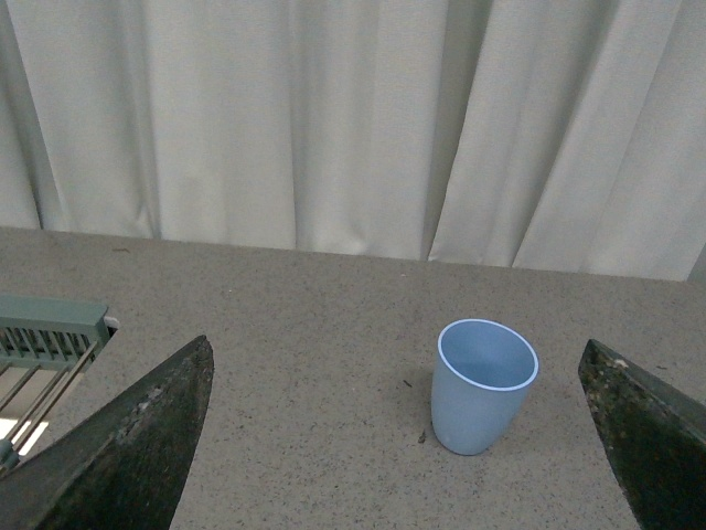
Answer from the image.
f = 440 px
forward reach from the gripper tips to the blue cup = 0.22 m
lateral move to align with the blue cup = right: 0.11 m
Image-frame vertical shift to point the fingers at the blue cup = down
